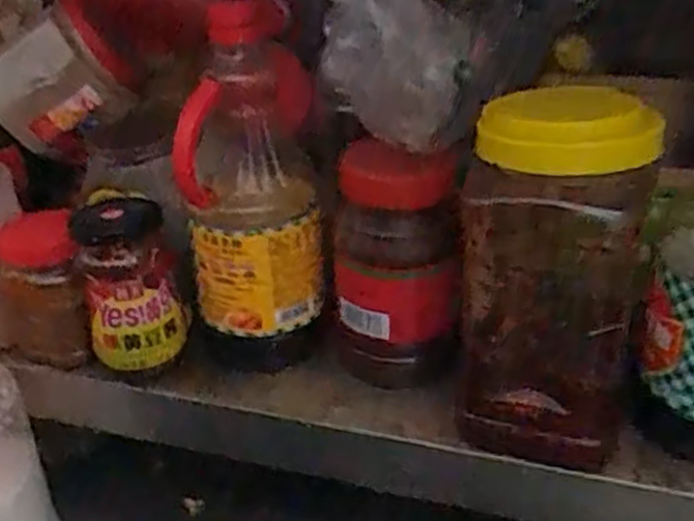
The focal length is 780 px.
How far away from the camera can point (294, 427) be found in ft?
1.782

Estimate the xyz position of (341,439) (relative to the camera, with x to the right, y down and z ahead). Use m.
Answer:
(-0.004, 0.123, 0.535)

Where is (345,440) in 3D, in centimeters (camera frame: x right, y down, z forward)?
(-0.1, 12.3, 53.3)

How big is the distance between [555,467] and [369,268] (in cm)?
17.6

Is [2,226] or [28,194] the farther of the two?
[28,194]

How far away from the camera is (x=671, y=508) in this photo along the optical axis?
464mm

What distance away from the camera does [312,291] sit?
554 millimetres

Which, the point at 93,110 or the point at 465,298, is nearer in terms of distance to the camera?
the point at 465,298

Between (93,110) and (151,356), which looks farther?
(93,110)

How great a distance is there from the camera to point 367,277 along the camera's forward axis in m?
0.539

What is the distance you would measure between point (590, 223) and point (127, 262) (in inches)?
12.13

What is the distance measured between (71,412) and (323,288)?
0.227 meters

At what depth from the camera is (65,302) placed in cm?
56.6

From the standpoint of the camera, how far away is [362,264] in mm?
538

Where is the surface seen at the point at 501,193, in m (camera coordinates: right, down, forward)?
(0.085, -0.037, 0.425)

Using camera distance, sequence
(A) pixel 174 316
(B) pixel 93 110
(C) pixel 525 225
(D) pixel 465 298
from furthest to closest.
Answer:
(B) pixel 93 110 > (A) pixel 174 316 > (D) pixel 465 298 > (C) pixel 525 225

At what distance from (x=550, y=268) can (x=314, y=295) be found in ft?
0.588

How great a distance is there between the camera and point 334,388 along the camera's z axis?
551 mm

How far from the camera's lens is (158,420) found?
1.918 feet

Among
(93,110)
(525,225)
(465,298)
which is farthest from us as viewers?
(93,110)

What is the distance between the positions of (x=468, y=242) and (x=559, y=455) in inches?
5.58

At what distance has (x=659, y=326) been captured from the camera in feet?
1.493

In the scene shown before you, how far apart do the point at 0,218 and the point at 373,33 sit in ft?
1.049
